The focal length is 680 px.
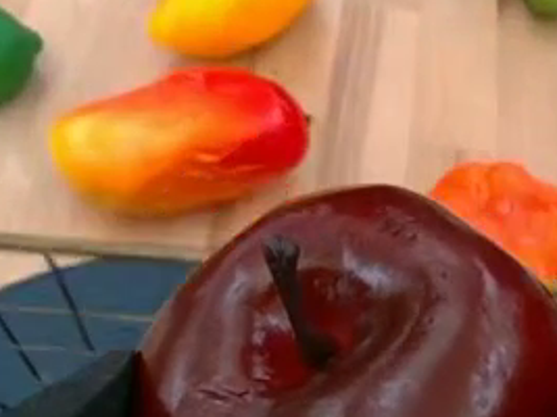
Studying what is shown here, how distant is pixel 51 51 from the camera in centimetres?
39.8

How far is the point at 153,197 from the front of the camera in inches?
12.22

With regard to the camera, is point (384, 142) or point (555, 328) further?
point (384, 142)

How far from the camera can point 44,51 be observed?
0.398 metres

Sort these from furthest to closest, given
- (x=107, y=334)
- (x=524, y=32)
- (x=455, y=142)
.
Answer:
(x=524, y=32), (x=455, y=142), (x=107, y=334)

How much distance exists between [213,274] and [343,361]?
0.025 m

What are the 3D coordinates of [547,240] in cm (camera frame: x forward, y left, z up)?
(26.6, -10.7, -1.3)

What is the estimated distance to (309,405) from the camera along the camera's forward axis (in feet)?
0.269

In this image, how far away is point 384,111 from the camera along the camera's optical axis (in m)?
0.374

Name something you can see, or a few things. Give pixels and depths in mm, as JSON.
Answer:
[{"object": "dark red apple", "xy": [361, 413], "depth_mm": 79}]

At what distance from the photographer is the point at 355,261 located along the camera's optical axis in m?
0.096

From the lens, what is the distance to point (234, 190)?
32.1 cm

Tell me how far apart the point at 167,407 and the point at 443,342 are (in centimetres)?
3.7

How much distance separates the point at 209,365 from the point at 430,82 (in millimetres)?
324

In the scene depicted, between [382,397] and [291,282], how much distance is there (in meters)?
0.021

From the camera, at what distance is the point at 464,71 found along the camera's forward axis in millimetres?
389

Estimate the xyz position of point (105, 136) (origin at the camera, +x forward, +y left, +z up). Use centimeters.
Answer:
(30.6, 7.7, 3.2)

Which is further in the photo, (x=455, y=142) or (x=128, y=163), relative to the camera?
(x=455, y=142)
